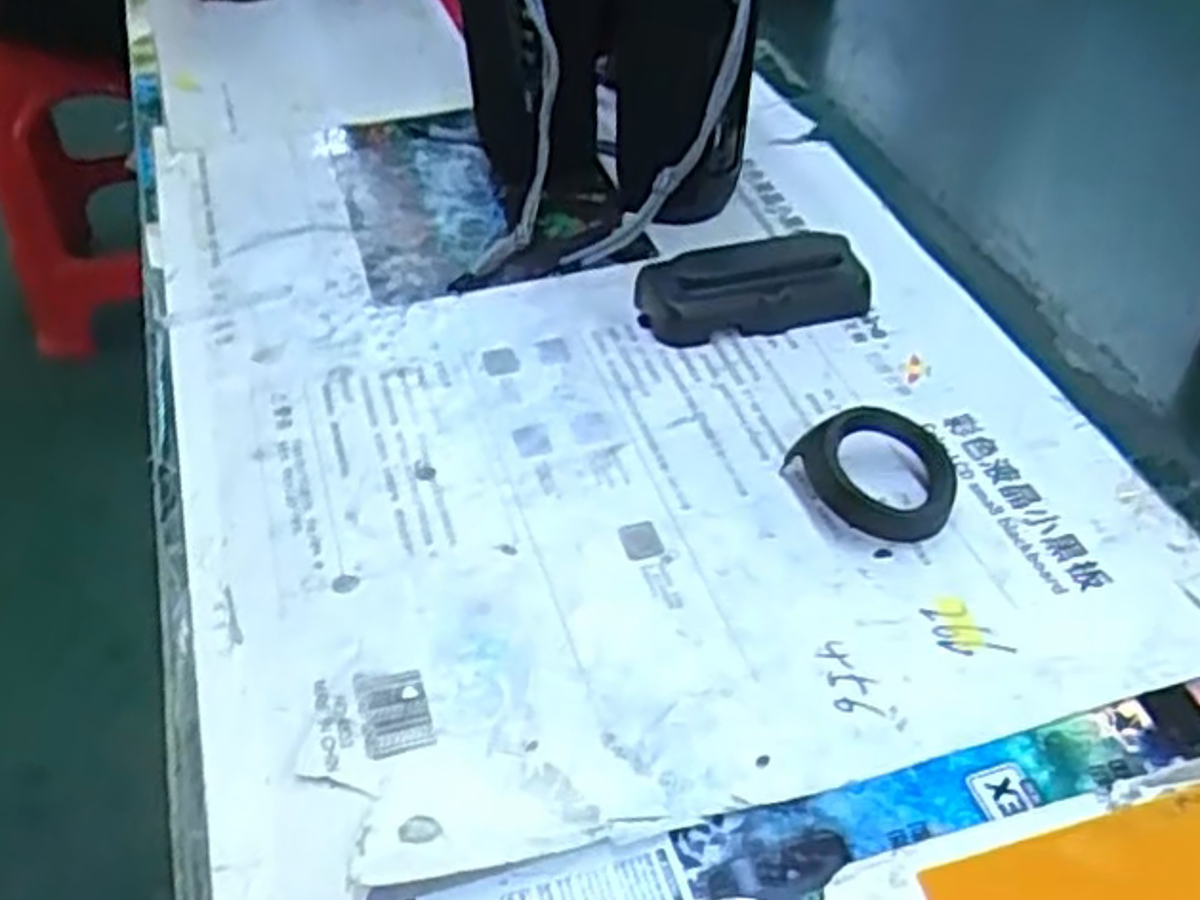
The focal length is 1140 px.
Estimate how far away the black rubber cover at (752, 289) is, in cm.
53.2
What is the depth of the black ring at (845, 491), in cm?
44.3
